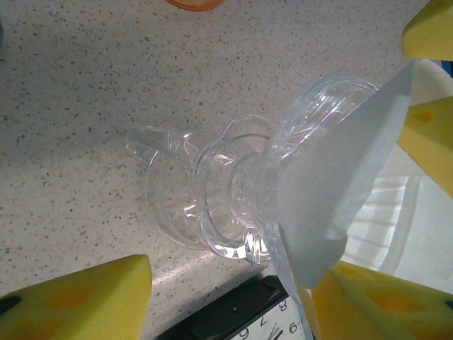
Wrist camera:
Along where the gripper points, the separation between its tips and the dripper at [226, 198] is 167 mm.
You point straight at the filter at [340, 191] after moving 32 mm right and 31 mm up.
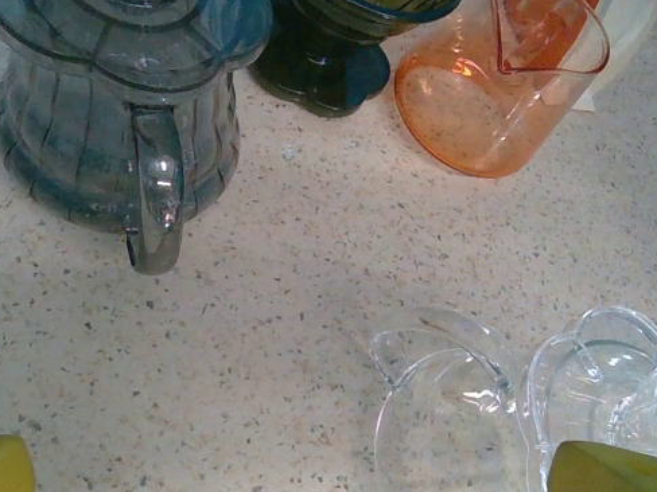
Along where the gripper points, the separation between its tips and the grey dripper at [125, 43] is 109 mm.
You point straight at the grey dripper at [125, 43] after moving 52 mm left and 64 mm up.
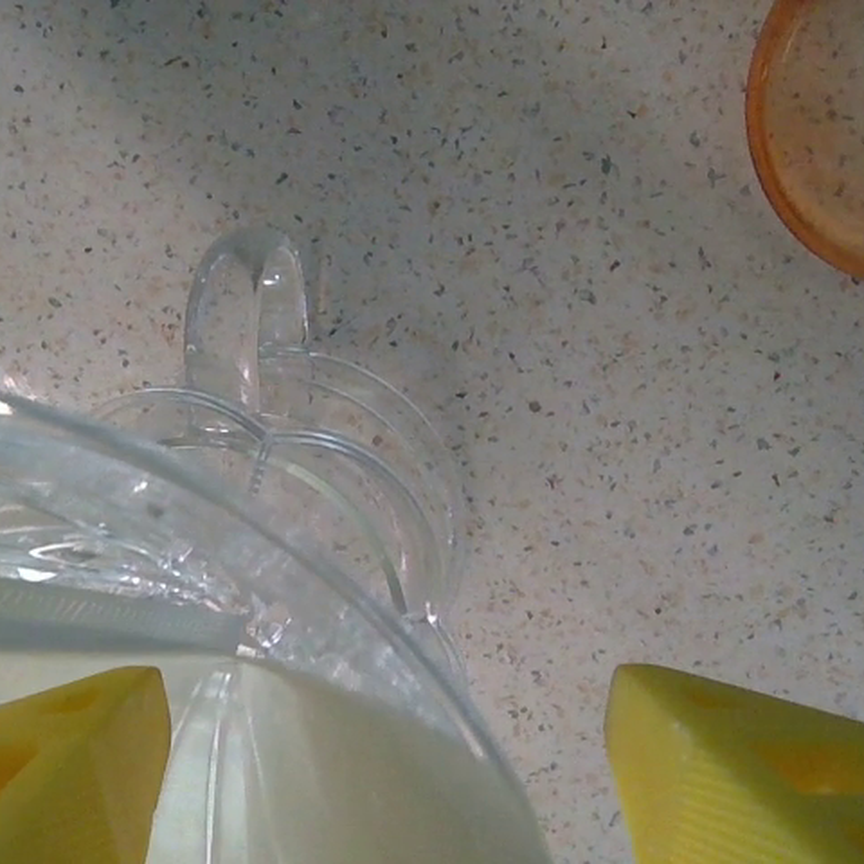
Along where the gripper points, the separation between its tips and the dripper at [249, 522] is 127 mm.
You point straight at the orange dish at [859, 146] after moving 139 mm right and 59 mm up.
